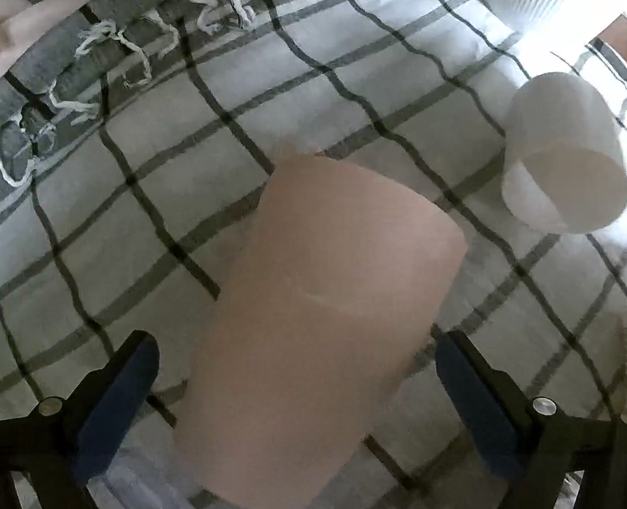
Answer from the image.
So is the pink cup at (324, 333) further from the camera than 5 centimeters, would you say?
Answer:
Yep
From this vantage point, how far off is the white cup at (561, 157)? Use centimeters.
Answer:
Approximately 11.7 centimeters
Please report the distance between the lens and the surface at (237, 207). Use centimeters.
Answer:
Approximately 16.6 centimeters
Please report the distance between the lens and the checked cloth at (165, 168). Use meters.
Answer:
Approximately 0.170 meters
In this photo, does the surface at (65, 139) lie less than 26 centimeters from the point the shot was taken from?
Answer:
Yep
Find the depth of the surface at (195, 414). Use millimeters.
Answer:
Approximately 98 millimeters
